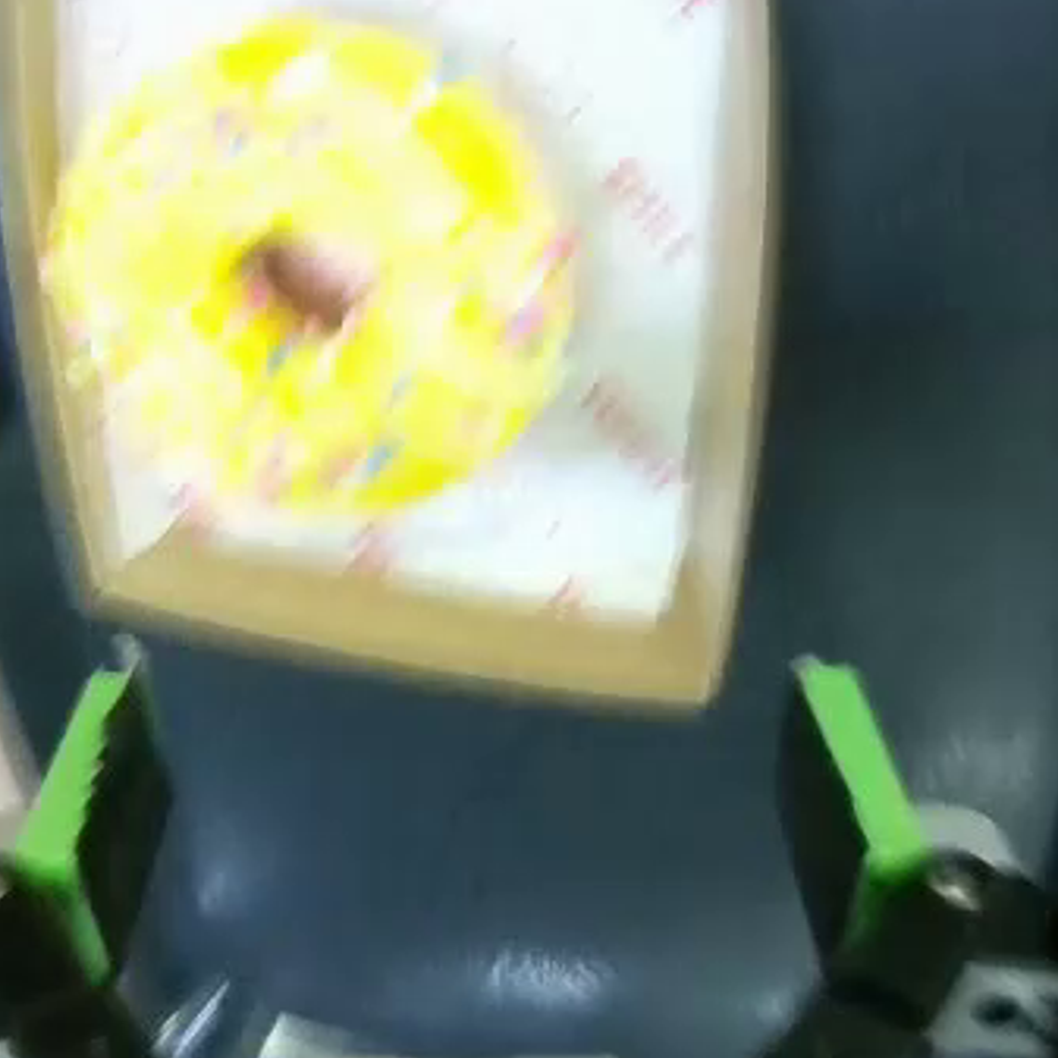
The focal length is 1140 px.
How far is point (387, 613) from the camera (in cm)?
22.4
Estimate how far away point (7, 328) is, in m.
0.259
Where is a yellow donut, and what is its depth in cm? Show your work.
Position in the image: (312, 280)
Edges: (201, 54), (414, 499)
Apparent span = sqrt((414 - 201)**2 + (499 - 54)**2) = 493 px
Actual span ~ 8.4 cm
Depth = focal length * actual span / apparent span = 1140 * 8.4 / 493 = 19.4 cm
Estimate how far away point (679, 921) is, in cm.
26.6
